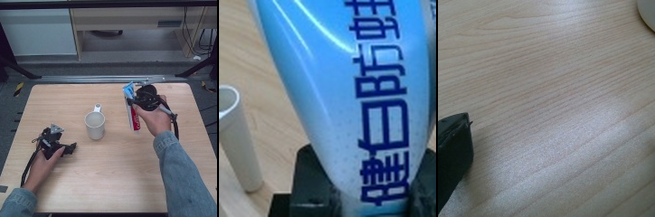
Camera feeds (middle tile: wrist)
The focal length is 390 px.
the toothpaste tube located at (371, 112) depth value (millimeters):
79
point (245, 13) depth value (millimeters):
449
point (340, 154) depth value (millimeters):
81
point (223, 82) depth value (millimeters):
380
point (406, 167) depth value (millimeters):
82
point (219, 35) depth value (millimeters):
428
